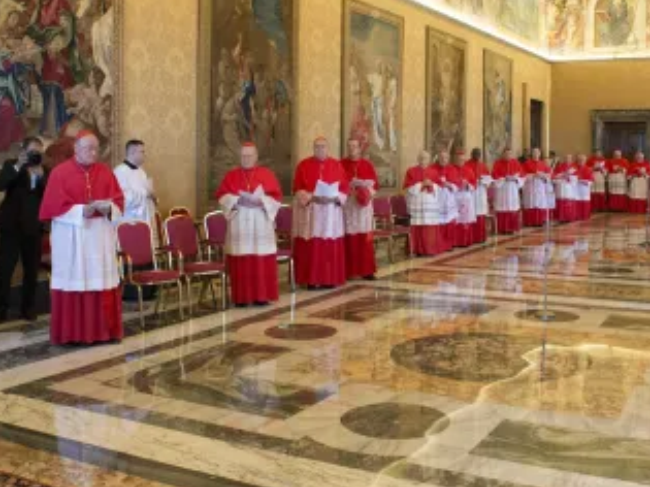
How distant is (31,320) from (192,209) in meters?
2.87

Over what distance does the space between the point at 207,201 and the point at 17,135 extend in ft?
10.2

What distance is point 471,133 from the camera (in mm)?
20616

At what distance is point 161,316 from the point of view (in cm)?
898

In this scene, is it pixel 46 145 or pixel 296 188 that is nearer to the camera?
pixel 46 145

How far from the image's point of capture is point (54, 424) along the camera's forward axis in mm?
5397

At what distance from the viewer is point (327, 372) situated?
258 inches

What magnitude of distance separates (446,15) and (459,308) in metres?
11.4

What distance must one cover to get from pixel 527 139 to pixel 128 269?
18.6 m

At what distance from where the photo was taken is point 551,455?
4.73 m

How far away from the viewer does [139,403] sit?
584 centimetres

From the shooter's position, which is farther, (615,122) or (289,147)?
(615,122)

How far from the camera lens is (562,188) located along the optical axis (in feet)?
69.5

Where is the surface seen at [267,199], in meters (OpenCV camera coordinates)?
(-0.68, -0.54, 9.36)

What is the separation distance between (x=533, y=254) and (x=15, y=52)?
9421 mm

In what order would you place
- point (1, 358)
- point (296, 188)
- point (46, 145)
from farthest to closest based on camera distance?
point (296, 188), point (46, 145), point (1, 358)

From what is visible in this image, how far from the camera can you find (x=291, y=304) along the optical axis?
9.63 metres

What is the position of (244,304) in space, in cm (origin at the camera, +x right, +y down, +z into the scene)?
(-96, 73, 956)

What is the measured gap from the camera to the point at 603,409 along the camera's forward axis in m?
5.51

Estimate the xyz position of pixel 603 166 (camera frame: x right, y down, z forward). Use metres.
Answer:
(9.00, -2.50, 24.44)

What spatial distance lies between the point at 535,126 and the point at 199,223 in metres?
18.8

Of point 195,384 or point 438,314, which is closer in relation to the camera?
point 195,384

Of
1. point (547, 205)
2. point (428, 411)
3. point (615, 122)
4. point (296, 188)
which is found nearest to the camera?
point (428, 411)
